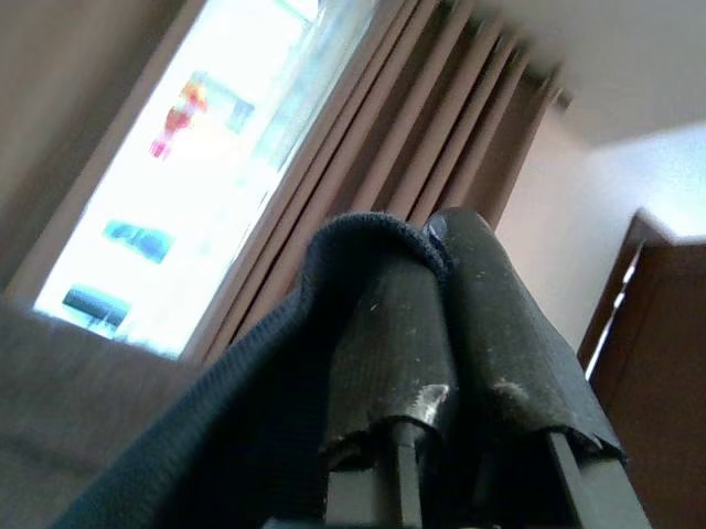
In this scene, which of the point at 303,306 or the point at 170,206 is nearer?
the point at 303,306

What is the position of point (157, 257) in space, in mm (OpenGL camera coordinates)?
(-518, 7, -1179)

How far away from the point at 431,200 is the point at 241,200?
54.6 centimetres

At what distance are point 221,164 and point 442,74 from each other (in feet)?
2.341

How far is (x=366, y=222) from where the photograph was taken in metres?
0.069

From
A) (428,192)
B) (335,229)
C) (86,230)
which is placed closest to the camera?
(335,229)

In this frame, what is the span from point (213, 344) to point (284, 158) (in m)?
0.554

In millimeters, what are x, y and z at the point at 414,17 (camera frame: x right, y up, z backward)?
(173, 702, -1291)

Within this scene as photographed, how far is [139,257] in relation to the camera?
45.81 inches

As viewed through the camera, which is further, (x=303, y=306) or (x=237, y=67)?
(x=237, y=67)

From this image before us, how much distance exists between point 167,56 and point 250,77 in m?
0.221

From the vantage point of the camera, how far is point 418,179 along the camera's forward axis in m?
1.292

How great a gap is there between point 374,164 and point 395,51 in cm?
33.4

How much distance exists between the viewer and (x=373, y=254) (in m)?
0.074

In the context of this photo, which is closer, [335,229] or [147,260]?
[335,229]

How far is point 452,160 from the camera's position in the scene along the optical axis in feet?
4.385

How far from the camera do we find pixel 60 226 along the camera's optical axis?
104.0cm

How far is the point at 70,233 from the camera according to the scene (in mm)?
1049

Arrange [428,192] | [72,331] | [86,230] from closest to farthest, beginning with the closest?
[72,331], [86,230], [428,192]

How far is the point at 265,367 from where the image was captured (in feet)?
0.246

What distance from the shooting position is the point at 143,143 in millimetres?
1162

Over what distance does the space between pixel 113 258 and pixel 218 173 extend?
1.147ft

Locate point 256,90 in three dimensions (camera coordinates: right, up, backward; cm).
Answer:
(-27.5, 47.7, -126.4)
